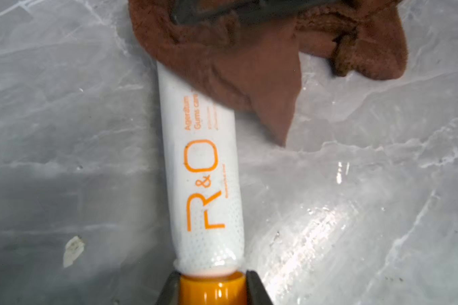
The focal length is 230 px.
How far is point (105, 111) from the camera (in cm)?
12.5
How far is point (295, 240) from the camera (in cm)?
12.1
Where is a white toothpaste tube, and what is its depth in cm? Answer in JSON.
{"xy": [200, 146], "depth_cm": 10.5}
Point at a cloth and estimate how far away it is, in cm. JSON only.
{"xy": [240, 63], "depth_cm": 11.6}
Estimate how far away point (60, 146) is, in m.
0.119
